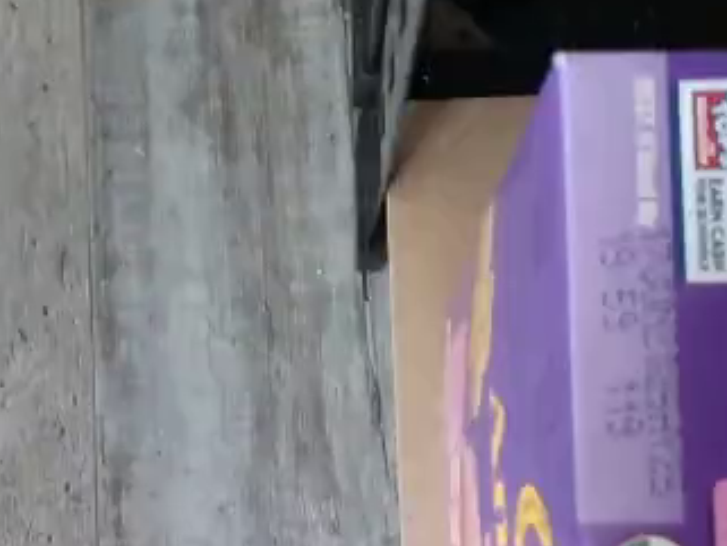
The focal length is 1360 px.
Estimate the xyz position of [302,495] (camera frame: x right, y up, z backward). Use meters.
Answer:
(-0.019, -0.070, -0.424)

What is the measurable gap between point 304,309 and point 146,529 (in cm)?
8.5

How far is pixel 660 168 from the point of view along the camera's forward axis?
0.16 meters

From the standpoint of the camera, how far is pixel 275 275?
439 mm

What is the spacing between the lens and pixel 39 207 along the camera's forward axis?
438 millimetres

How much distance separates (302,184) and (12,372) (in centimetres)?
11.0

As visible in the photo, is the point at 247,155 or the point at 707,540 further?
the point at 247,155

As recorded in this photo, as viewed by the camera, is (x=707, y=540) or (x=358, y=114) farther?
(x=358, y=114)

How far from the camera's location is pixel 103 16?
1.485 feet

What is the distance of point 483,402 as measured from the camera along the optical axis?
234 mm

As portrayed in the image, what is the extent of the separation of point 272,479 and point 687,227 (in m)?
0.28

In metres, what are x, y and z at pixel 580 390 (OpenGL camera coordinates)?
(0.026, -0.014, -0.160)

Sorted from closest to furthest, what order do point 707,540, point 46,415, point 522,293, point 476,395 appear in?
1. point 707,540
2. point 522,293
3. point 476,395
4. point 46,415

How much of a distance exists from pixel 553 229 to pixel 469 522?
0.315 ft

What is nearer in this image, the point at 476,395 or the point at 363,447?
the point at 476,395

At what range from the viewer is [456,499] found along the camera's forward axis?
0.28m

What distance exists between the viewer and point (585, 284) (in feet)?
0.53

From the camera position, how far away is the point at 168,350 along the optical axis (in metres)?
0.43

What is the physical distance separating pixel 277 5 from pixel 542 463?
305 mm

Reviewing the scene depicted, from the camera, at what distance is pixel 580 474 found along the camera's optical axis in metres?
0.16

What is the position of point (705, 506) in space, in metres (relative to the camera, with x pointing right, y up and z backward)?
(0.039, -0.027, -0.155)

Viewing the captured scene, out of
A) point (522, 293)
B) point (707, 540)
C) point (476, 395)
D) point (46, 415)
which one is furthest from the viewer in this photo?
point (46, 415)

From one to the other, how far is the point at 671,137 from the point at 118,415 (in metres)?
0.29
